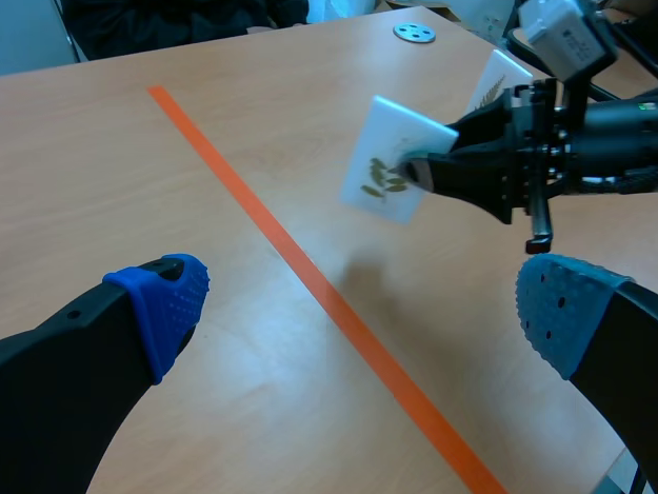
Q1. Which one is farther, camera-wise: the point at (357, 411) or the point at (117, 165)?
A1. point at (117, 165)

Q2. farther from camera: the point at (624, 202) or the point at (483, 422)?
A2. point at (624, 202)

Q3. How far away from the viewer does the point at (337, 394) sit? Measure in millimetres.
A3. 289

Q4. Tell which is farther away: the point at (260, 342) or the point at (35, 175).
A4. point at (35, 175)

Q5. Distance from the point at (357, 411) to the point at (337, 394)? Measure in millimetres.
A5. 18

